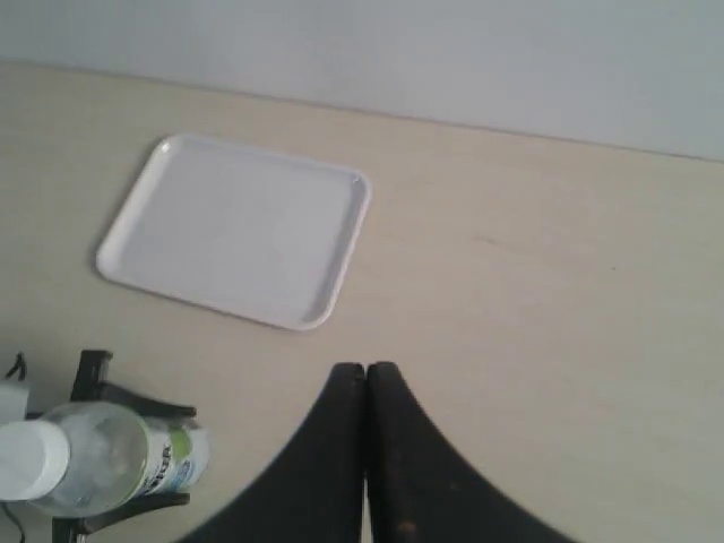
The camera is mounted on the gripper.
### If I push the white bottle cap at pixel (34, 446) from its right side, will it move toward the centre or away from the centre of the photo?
away from the centre

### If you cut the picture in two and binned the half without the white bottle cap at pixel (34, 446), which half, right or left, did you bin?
right

